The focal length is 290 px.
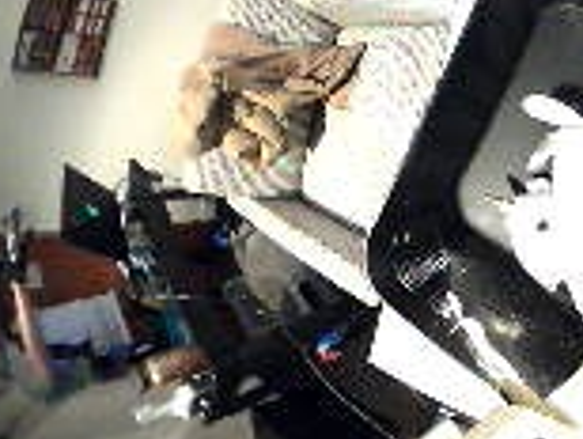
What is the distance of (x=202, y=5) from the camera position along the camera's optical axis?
1.82 metres

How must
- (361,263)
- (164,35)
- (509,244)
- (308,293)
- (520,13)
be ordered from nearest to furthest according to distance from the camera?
(520,13) → (509,244) → (361,263) → (308,293) → (164,35)

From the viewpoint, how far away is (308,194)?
980mm

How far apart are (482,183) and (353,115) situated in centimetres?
60.4

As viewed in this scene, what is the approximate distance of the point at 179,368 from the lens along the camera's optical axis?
2.332 ft

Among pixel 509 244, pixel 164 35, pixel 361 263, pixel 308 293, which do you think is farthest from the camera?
pixel 164 35

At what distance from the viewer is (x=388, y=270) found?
248 mm

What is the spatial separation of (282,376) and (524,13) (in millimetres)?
1708

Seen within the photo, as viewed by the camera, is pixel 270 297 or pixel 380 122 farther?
pixel 270 297

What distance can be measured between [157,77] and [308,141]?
1.62 metres

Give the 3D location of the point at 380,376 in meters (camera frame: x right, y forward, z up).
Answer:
(0.381, 1.317, -0.801)

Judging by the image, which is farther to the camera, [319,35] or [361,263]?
[319,35]

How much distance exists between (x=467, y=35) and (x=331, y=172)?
0.74 m

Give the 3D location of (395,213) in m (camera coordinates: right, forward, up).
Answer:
(0.086, 0.229, 0.003)

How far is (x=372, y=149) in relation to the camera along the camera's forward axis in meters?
0.75

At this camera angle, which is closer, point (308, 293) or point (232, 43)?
point (232, 43)

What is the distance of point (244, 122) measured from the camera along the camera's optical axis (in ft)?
2.65

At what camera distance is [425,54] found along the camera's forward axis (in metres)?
0.59

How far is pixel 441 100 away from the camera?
16.9 cm

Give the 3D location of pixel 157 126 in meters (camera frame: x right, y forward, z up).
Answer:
(-1.049, 2.113, 0.639)

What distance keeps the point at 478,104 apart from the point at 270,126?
636 millimetres

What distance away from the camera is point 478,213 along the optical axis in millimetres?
264

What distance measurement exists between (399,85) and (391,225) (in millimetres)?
585
